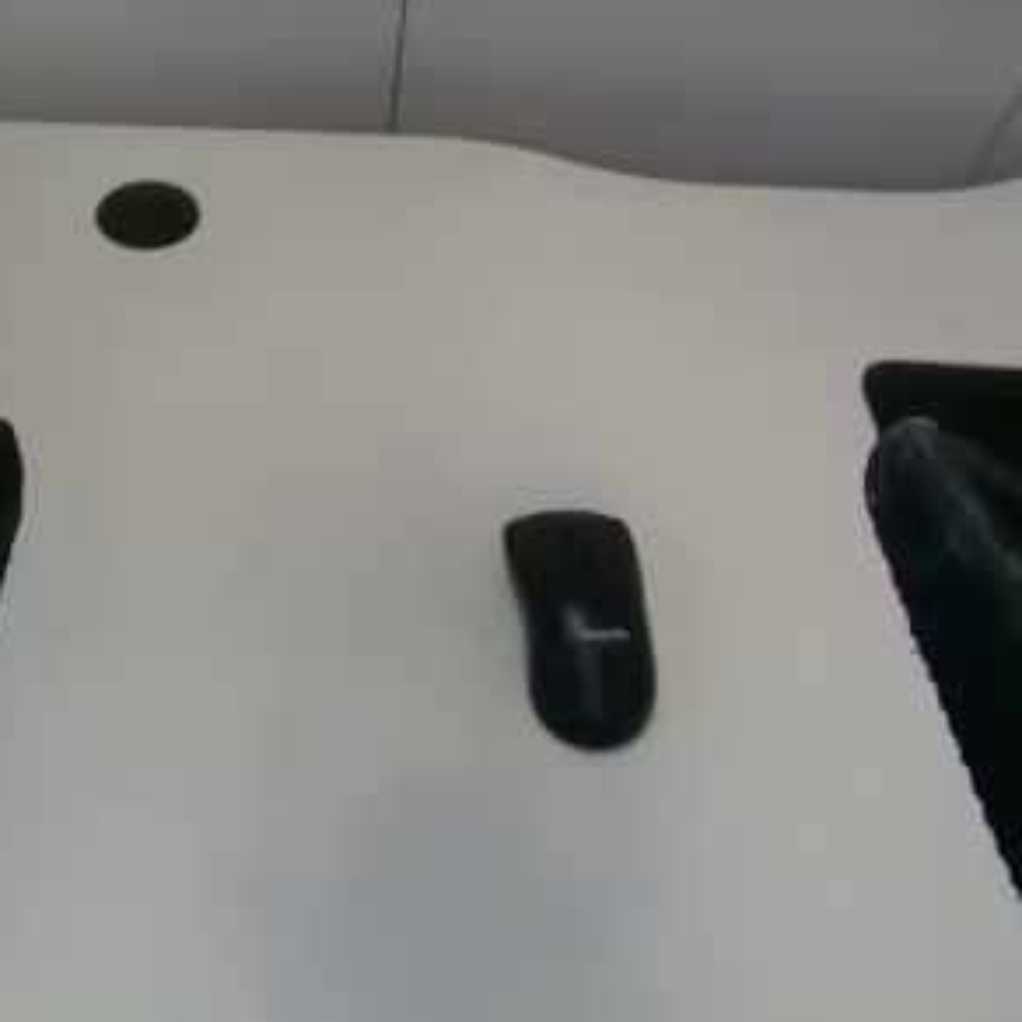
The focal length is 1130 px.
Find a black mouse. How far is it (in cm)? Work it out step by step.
Location: (568, 551)
Endpoints: (564, 512), (605, 747)
Size in pixels = sqrt((605 - 564)^2 + (747 - 512)^2) = 239 px
Physical size: about 10.3 cm
Depth = focal length * physical size / size in pixels = 1130 * 10.3 / 239 = 48.7 cm
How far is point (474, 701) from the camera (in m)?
0.485
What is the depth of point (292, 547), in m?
0.523
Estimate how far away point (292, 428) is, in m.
0.565
